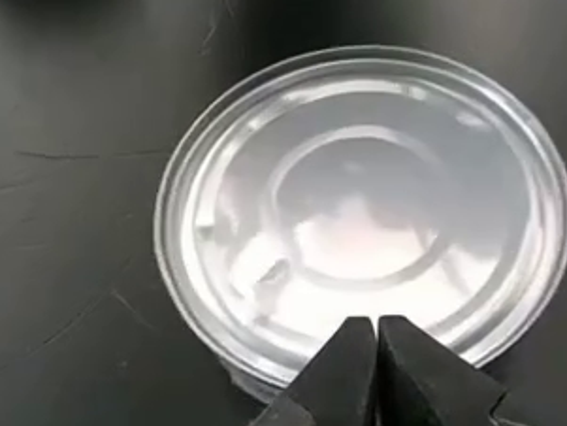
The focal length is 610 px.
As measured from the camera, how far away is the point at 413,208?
123 mm

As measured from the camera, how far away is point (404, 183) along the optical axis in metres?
0.12

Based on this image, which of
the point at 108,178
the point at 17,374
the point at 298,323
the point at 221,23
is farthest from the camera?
the point at 221,23

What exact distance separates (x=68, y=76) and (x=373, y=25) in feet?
0.30

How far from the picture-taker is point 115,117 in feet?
0.58

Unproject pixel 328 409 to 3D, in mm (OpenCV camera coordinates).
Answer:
(5, 23, 69)

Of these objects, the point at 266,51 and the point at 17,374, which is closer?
the point at 17,374

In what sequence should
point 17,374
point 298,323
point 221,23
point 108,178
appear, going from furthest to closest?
1. point 221,23
2. point 108,178
3. point 17,374
4. point 298,323

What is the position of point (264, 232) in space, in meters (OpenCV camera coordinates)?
(-0.004, 0.004, 0.126)

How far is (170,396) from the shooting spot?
0.14m

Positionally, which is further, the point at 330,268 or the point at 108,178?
the point at 108,178

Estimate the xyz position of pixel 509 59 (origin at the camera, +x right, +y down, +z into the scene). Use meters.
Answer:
(0.063, -0.043, 0.168)

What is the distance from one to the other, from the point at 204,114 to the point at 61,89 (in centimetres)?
4.9

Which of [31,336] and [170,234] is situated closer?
[170,234]

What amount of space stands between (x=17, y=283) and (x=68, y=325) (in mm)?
19

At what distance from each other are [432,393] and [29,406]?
10.3 centimetres

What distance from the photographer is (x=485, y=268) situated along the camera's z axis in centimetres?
11.6

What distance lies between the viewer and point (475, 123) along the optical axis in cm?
12.7

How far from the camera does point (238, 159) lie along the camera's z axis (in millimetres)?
132

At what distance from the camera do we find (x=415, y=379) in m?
0.08

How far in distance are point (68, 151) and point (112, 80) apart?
0.03 meters

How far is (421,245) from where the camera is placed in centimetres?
12.0

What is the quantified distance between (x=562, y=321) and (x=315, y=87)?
7.5 centimetres
